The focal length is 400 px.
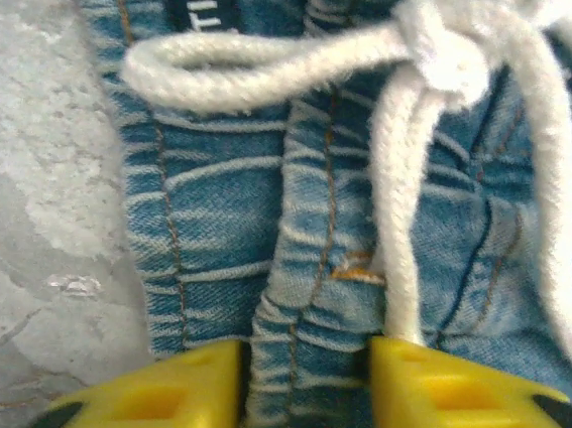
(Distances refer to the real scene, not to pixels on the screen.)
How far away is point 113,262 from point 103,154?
0.024m

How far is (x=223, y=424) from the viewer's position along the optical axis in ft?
0.248

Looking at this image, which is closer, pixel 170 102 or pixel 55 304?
pixel 170 102

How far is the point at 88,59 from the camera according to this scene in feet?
0.270

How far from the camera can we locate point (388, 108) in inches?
2.76

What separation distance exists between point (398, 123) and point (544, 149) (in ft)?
0.097

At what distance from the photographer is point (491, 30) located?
6.9 cm

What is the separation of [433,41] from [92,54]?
0.067m

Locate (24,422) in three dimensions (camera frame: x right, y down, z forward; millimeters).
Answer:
(-61, 49, 94)

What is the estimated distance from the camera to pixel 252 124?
0.081m

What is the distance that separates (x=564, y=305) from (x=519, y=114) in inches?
1.68

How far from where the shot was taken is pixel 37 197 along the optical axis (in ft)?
0.280

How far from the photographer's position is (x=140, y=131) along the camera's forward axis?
0.264 feet

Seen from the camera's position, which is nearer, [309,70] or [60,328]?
[309,70]

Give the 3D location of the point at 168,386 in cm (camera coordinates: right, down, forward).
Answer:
(-2.1, 3.1, 7.1)

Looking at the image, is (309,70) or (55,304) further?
(55,304)

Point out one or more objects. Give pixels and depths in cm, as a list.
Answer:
- white drawstring [397, 168]: 7.3 cm

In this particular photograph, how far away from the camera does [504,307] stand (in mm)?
86
